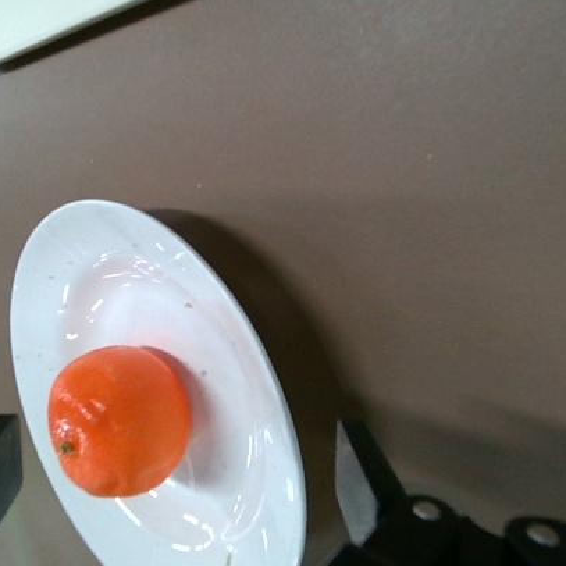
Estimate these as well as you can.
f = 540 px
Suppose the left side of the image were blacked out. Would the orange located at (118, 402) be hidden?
Yes
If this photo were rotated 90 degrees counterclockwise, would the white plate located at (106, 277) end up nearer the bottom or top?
Bottom
